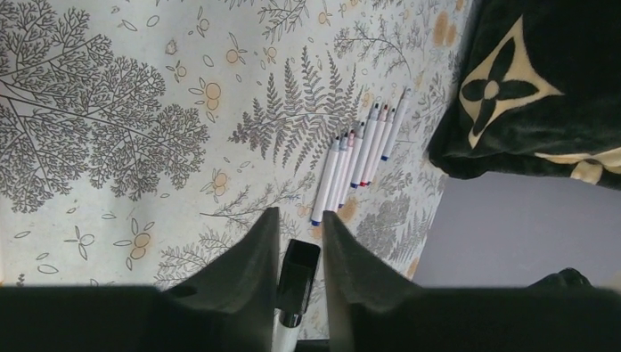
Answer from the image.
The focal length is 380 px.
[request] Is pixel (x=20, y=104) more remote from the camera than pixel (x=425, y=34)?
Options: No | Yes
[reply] No
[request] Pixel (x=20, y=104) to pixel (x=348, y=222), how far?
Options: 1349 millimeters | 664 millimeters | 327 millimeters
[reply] 327 millimeters
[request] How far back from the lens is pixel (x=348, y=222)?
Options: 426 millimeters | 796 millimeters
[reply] 426 millimeters
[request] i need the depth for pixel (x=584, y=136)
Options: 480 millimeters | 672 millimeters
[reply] 480 millimeters
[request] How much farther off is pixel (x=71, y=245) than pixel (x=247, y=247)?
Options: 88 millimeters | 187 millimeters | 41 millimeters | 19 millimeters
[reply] 88 millimeters
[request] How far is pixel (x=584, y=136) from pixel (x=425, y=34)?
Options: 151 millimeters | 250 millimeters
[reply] 250 millimeters
